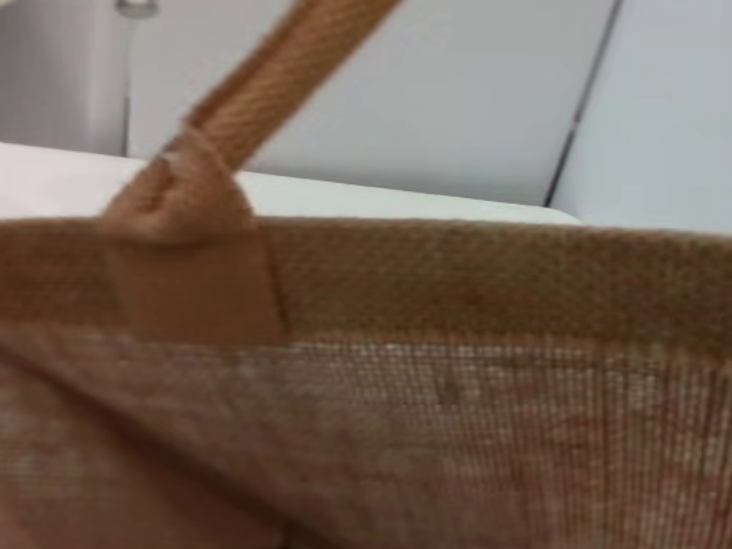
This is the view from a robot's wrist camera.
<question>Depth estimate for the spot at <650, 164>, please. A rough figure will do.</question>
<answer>Around 0.65 m.</answer>
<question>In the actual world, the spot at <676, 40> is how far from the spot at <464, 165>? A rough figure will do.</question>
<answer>Approximately 0.21 m.</answer>
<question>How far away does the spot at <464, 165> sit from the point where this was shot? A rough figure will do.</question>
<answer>It's about 0.75 m away.</answer>
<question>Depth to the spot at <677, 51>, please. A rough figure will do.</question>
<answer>0.61 m from the camera.</answer>
